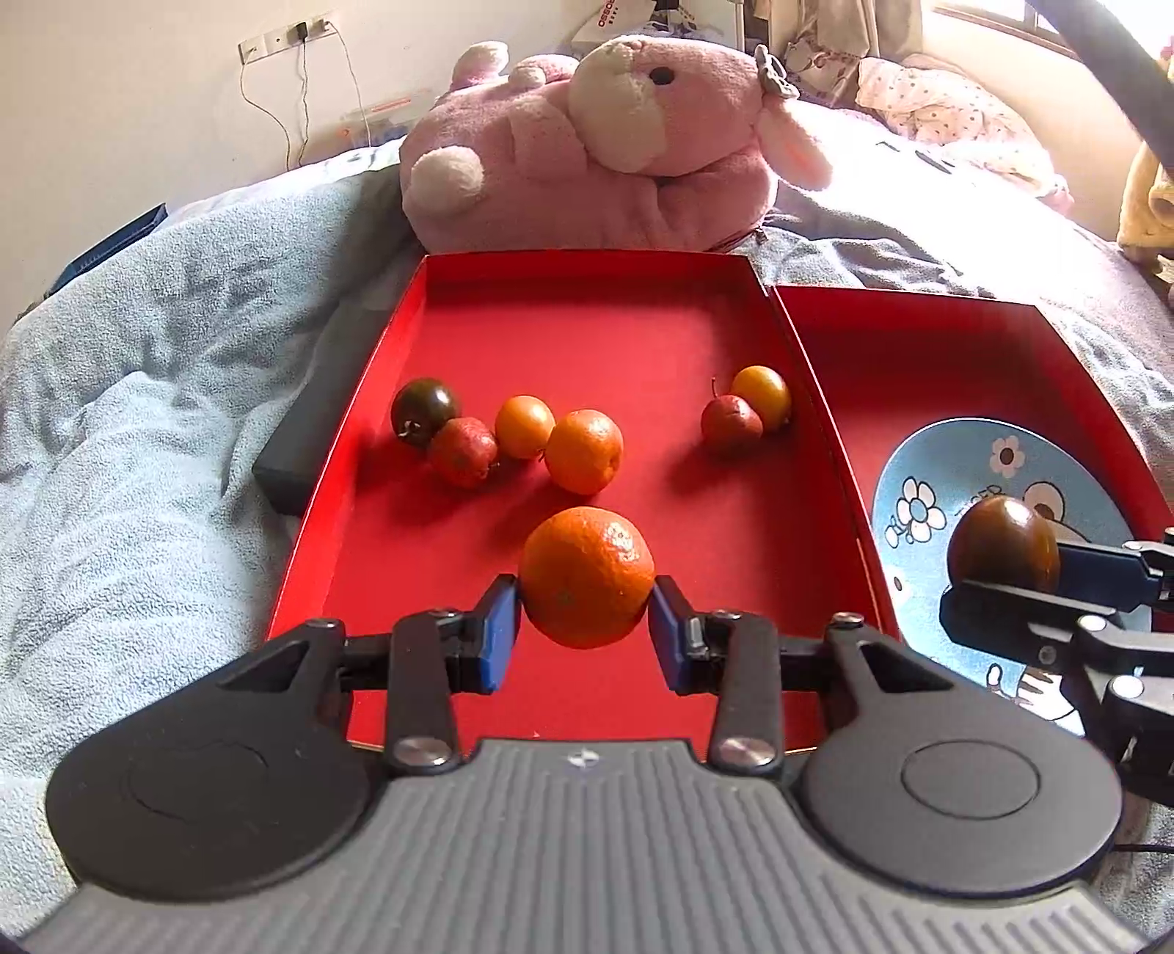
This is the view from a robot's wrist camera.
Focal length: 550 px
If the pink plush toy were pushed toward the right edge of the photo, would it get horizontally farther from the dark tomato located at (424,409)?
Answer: yes
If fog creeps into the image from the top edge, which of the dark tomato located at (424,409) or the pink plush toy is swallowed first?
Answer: the pink plush toy
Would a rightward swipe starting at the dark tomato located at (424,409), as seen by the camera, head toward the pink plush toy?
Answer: yes
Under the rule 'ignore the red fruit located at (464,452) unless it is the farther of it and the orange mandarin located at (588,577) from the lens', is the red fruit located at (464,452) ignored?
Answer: no
